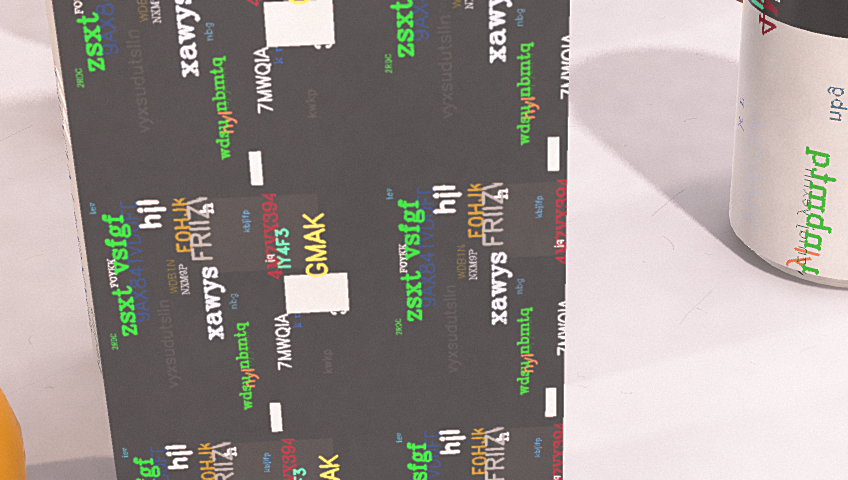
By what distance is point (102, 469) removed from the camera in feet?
1.481

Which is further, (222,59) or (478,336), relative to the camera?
(478,336)

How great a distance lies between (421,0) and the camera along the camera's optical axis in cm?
31.5

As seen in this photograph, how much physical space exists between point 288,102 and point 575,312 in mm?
211

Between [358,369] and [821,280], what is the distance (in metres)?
0.219

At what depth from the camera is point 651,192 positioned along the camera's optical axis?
0.585 metres

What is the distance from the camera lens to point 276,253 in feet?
1.109

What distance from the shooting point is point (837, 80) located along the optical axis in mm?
489

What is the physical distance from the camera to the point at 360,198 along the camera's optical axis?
0.333m

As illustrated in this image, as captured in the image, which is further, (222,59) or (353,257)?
(353,257)

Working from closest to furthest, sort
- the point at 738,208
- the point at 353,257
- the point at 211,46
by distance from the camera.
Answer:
1. the point at 211,46
2. the point at 353,257
3. the point at 738,208

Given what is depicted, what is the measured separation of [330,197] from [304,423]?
0.053m

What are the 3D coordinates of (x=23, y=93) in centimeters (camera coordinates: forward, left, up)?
(67.6, 15.8, 5.8)

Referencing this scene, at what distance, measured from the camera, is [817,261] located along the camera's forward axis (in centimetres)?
51.8

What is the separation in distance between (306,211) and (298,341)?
30 mm

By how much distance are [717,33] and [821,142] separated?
0.221 meters

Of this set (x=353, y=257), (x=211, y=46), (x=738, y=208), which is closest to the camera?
(x=211, y=46)

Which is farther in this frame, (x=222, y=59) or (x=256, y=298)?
(x=256, y=298)

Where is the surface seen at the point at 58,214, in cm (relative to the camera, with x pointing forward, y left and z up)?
(58.3, 12.4, 0.9)

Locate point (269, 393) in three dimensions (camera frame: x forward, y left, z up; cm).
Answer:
(35.3, 3.2, -3.2)

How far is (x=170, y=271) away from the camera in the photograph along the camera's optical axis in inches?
13.33

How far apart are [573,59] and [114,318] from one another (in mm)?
381

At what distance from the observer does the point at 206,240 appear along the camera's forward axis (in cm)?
33.6
